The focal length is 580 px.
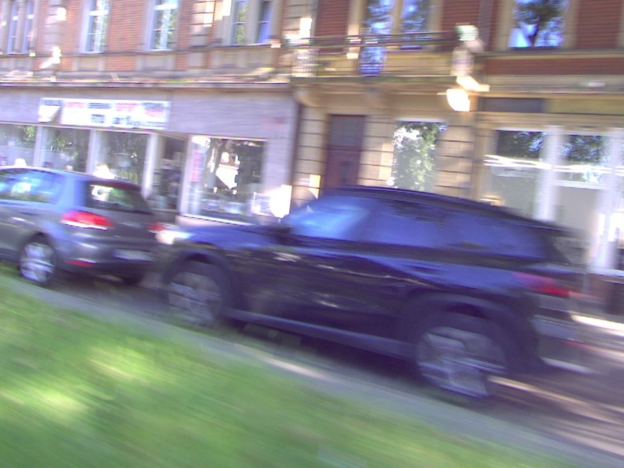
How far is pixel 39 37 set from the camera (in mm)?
20294

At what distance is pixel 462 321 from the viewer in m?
4.66

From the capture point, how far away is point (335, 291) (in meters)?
5.08

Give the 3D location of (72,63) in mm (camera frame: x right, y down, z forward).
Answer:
(-8222, -5623, 19628)

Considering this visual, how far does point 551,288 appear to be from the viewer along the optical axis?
4440 mm

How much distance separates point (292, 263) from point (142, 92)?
13.8 m

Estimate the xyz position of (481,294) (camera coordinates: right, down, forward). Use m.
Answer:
(1.32, 0.45, 4.58)

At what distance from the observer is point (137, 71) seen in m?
18.0

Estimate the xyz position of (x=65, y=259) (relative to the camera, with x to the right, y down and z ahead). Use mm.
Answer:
(-2929, 296, 6885)

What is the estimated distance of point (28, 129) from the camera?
73.9 feet

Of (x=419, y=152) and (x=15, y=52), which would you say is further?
(x=15, y=52)

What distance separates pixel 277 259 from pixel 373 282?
95cm

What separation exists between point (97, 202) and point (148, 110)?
10876 millimetres

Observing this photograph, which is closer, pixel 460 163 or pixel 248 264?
pixel 248 264

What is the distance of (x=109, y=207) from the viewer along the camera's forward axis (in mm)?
7625

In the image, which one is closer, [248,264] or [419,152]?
[248,264]

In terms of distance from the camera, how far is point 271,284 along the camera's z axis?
5.47 metres

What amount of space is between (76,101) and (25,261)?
527 inches

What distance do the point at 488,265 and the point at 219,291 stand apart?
8.51ft

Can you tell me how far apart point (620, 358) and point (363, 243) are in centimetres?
444

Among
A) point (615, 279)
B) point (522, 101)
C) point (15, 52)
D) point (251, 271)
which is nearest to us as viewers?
point (251, 271)

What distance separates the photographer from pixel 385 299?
490 cm

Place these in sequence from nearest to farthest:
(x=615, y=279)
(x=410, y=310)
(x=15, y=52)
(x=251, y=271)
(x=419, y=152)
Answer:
(x=410, y=310) < (x=251, y=271) < (x=615, y=279) < (x=419, y=152) < (x=15, y=52)
